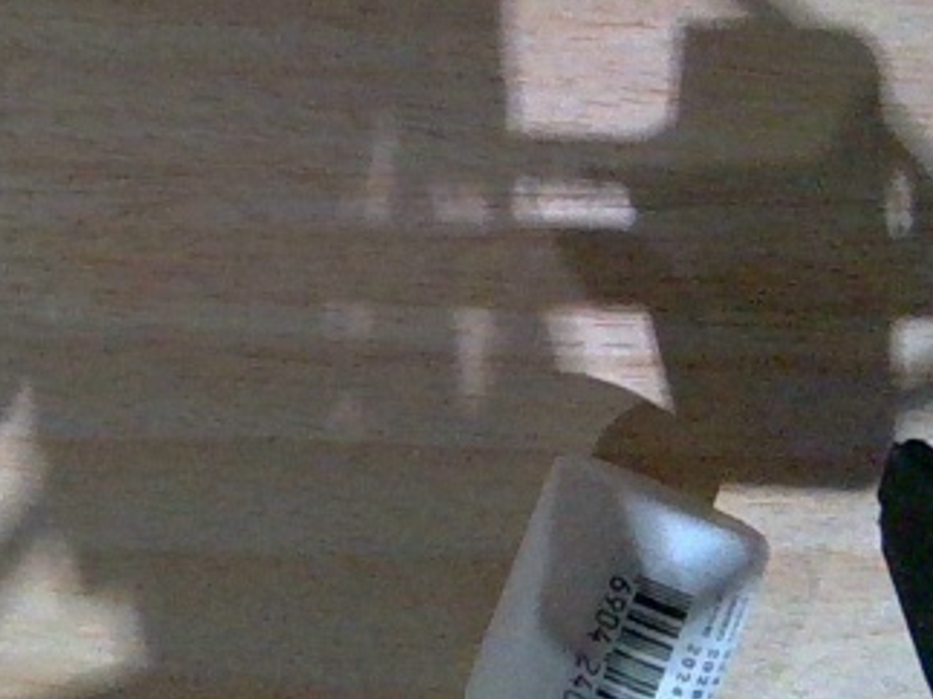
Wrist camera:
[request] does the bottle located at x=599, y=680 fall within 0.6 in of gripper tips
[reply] No.
